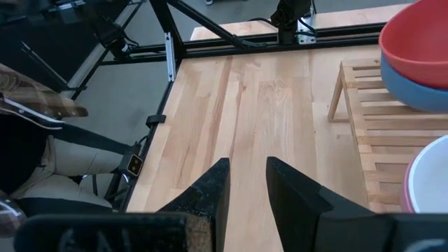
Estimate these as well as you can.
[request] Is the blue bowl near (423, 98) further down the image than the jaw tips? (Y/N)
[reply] N.
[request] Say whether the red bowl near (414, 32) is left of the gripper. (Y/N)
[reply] N
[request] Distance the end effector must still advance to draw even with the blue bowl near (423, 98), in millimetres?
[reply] In the pointing direction, the distance still to close between the jaws and the blue bowl near (423, 98) is 165 millimetres.
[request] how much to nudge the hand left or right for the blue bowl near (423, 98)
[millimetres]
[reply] Laterally, the blue bowl near (423, 98) lies away from the gripper tips by 225 millimetres right.
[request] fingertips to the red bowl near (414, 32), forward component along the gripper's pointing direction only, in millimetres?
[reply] The forward distance from the fingertips along the gripper's pointing direction to the red bowl near (414, 32) is 242 millimetres.
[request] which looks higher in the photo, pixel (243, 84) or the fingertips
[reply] Pixel (243, 84) is higher in the photo.
